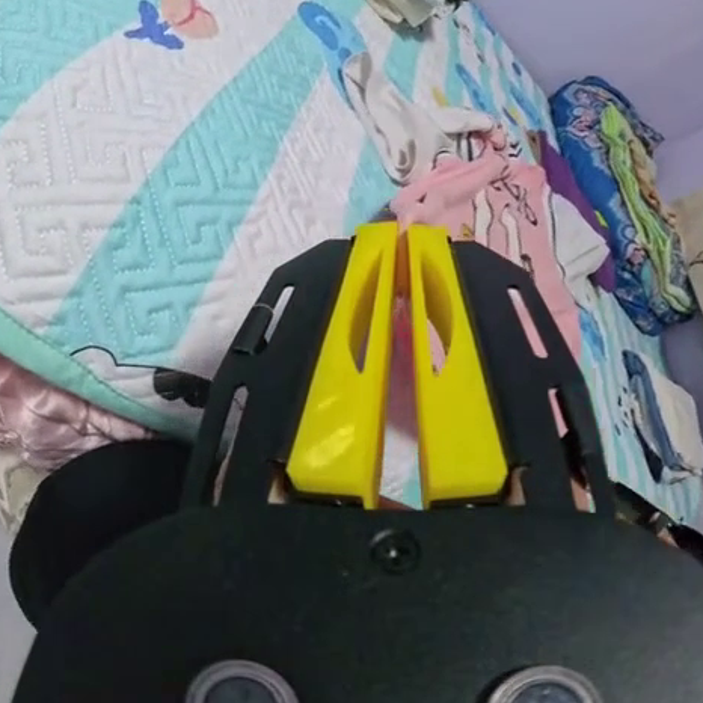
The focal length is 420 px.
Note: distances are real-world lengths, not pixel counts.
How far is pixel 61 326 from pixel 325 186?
0.936 ft

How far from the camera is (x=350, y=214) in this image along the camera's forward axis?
42.9 centimetres

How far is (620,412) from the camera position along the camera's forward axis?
1.092 metres

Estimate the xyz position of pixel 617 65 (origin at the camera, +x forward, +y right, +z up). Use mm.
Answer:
(1567, 1400, 1421)

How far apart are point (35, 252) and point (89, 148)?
0.079 meters

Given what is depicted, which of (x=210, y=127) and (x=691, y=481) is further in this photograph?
(x=691, y=481)

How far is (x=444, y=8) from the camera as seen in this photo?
65.7cm

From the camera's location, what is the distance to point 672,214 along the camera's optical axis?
156.5 centimetres

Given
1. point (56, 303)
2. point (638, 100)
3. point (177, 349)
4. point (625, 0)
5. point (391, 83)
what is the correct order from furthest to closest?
point (638, 100) → point (625, 0) → point (391, 83) → point (177, 349) → point (56, 303)

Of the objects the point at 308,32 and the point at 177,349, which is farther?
the point at 308,32

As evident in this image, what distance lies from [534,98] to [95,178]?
195.8cm

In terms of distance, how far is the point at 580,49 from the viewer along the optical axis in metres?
1.544

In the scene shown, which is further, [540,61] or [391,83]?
[540,61]

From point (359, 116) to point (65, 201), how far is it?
0.411 m

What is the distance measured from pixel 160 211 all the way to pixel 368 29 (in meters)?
0.601

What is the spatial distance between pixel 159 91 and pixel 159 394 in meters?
0.228

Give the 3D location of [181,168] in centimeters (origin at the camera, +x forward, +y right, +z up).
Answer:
(28.4, -13.1, 12.8)

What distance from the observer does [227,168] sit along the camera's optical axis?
0.315m

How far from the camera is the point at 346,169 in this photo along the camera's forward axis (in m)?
0.452

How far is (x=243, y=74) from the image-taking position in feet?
1.146

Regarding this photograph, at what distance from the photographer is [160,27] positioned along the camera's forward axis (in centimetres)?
27.9

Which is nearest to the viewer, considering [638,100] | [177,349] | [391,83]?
[177,349]

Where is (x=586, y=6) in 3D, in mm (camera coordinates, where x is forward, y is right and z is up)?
(1340, 1117, 1583)
